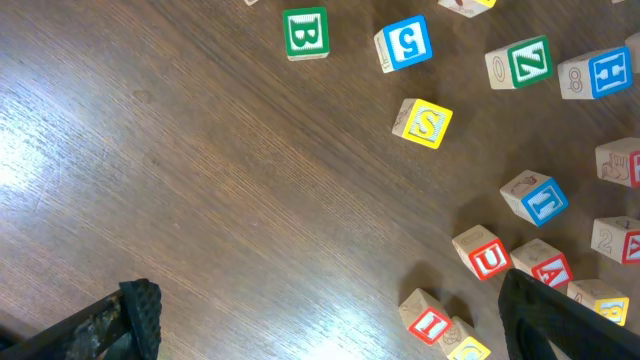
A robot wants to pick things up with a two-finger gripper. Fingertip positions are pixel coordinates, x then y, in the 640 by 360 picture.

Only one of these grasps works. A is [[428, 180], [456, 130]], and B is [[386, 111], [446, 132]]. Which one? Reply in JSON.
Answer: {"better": "B", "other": "misses"}

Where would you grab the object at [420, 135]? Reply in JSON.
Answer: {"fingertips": [[408, 147], [426, 95]]}

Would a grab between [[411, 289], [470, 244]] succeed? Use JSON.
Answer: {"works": false, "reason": "finger_hits_object"}

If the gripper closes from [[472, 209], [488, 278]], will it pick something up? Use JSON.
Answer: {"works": true}

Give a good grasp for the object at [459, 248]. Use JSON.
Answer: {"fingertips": [[449, 262], [501, 232]]}

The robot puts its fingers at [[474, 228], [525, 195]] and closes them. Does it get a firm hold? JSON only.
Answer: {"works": false, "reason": "finger_hits_object"}

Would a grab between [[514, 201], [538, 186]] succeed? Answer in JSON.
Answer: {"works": false, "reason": "too_narrow"}

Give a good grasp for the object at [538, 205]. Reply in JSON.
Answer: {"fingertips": [[501, 213], [552, 175]]}

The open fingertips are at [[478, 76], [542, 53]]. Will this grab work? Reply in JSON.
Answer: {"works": true}

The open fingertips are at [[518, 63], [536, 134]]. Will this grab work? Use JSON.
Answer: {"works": false, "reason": "finger_hits_object"}

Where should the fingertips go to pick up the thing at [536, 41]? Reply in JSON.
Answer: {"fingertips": [[501, 25], [520, 100]]}

